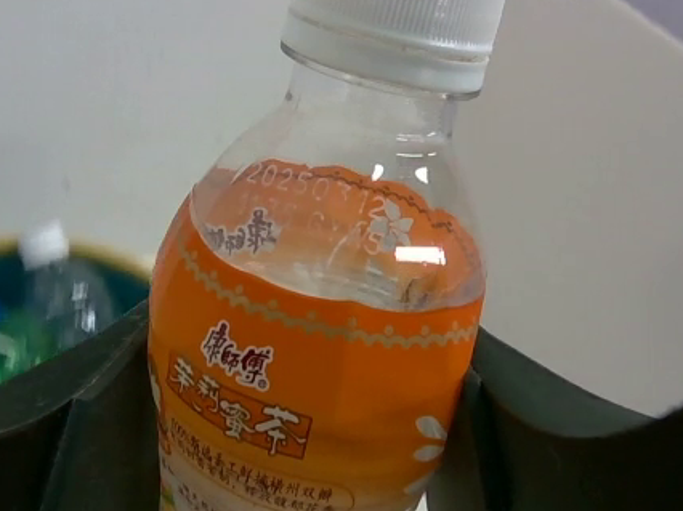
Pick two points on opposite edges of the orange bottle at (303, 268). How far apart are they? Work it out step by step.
Physical size ≈ 5.0 cm
Edges: (158, 257), (484, 283)
Apparent size = √((484 - 158)² + (283 - 257)²) = 327 px
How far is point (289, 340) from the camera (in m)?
0.082
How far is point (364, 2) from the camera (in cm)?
8.6
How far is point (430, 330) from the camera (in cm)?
8.5
